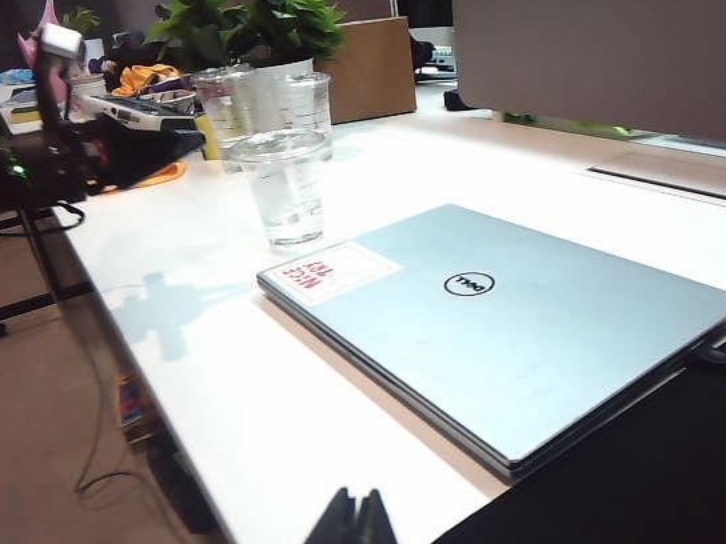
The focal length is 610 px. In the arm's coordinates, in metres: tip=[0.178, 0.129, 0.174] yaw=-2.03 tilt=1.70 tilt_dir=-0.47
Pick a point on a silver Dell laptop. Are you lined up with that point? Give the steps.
Silver Dell laptop: pixel (518, 320)
Going straight down, the gripper lands: below the image
Offset right in the image ≈ 0.064 m
Offset up in the image ≈ 0.301 m
Image right, in the arm's axes = (cos(yaw), sin(yaw)) = (cos(-2.03), sin(-2.03)) = (-0.443, -0.896)
Image up, in the arm's axes = (-sin(yaw), cos(yaw)) = (0.896, -0.443)
Move = offset right × image right + offset up × image up = 0.064 × (-0.443, -0.896) + 0.301 × (0.896, -0.443) = (0.241, -0.191) m
New position = tip + move = (0.178, 0.129) + (0.241, -0.191) = (0.419, -0.062) m
Length of the move = √(0.241² + (-0.191)²) = 0.308 m
Lined up (within 0.02 m)? 0.308 ≥ 0.02, so no
